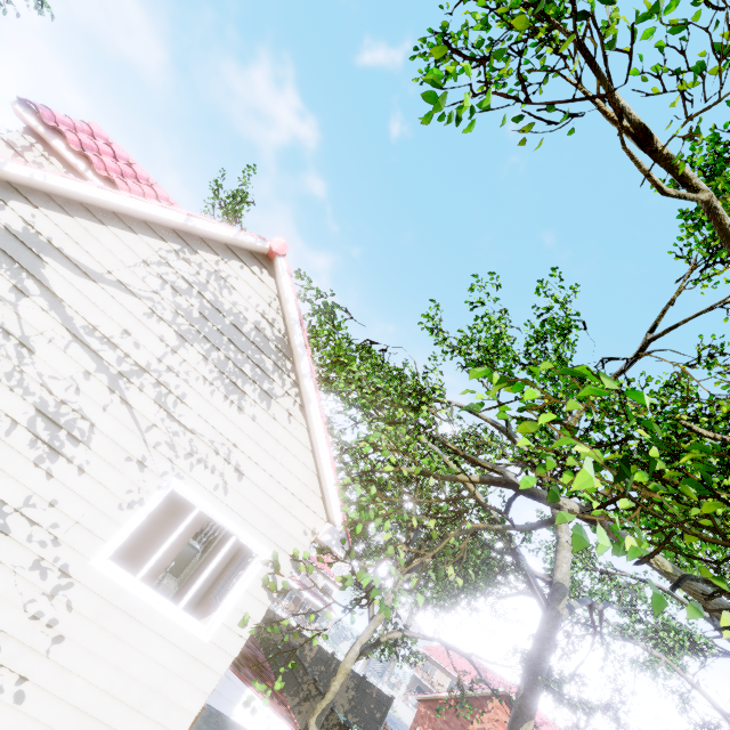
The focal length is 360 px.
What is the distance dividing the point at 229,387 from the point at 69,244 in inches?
124

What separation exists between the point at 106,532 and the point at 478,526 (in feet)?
18.6

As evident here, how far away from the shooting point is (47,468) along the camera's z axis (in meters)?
4.85

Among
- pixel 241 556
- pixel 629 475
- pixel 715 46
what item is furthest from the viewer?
pixel 241 556

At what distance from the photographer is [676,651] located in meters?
30.2

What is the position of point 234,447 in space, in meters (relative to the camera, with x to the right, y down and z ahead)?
(-2.15, 1.36, 6.00)

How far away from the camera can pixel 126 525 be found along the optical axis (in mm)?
5117

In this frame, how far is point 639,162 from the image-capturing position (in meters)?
5.39

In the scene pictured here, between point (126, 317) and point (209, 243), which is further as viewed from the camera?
point (209, 243)

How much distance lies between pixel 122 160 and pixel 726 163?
12.4 meters

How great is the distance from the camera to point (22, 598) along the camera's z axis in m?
4.50

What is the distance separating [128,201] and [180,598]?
8517 millimetres

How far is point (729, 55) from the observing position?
15.0 ft

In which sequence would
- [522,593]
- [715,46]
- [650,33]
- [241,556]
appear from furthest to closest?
[522,593] → [241,556] → [715,46] → [650,33]

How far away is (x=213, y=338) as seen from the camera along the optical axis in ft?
20.3

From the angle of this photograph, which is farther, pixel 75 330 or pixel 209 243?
pixel 209 243

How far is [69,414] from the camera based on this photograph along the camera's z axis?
16.6 feet

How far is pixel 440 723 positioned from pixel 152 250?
2559 cm

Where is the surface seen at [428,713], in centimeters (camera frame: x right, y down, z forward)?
(346, 1903, 1994)

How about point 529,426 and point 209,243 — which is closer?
point 529,426

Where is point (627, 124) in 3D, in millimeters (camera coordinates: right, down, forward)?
(4468, -4080, 6203)

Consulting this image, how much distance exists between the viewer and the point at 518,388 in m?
2.79

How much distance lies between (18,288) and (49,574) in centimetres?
385
